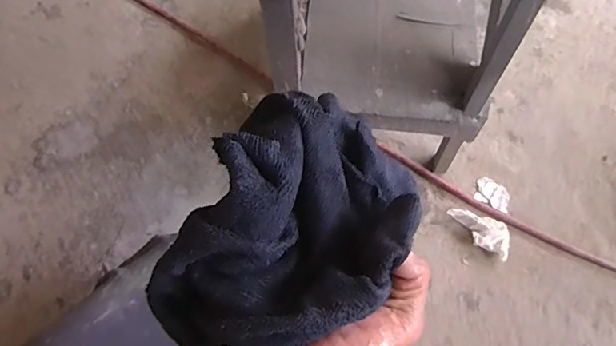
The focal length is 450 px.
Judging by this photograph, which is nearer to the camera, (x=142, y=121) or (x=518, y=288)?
(x=518, y=288)

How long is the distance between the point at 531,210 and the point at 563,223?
65 mm

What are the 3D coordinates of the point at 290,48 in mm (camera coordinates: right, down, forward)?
(-25, -178, 652)

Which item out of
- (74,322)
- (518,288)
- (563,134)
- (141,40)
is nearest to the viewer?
(74,322)

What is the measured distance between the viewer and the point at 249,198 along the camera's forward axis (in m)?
0.23

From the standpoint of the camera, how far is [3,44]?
1.12 metres

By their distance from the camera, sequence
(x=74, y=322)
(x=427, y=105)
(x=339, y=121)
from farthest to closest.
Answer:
(x=427, y=105) > (x=74, y=322) > (x=339, y=121)

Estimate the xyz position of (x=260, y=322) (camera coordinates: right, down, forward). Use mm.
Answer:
(-24, 76, 232)

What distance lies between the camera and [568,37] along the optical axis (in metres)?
1.07

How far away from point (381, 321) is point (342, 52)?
63.5cm

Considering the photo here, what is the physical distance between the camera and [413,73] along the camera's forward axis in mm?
775

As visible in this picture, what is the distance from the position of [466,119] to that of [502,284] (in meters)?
0.34

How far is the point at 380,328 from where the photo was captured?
24.0cm

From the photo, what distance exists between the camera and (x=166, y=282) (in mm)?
265

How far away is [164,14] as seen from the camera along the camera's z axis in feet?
3.67

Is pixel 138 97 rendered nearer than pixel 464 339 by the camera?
No

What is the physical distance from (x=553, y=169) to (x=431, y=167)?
259 mm

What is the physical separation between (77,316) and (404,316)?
484 mm

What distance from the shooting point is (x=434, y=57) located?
791 mm

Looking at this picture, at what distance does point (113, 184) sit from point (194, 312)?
0.77m

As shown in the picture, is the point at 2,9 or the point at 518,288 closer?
the point at 518,288

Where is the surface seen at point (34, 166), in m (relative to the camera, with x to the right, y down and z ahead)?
(-0.574, -0.013, 0.975)

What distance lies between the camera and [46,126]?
1.01 m
